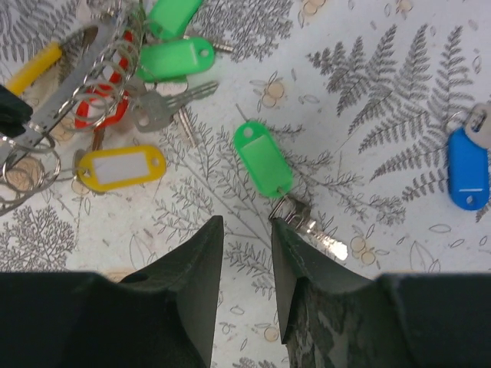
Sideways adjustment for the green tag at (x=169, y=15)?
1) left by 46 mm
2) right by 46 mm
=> 1
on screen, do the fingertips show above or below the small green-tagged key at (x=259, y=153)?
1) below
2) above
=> 1
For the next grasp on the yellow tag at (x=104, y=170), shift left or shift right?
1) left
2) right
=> 1
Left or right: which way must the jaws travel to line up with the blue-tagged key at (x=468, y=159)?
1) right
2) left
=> 1
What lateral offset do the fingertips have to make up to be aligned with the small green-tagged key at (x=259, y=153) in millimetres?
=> Right by 7 mm
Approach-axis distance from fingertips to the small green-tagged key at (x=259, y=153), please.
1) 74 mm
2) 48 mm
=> 2
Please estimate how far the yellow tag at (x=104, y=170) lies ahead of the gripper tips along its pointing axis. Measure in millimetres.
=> 26 mm
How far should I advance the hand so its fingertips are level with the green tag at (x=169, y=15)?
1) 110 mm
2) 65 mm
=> 1
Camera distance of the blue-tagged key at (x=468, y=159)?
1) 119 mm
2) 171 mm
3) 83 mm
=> 2
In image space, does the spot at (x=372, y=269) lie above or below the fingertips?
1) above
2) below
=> 2
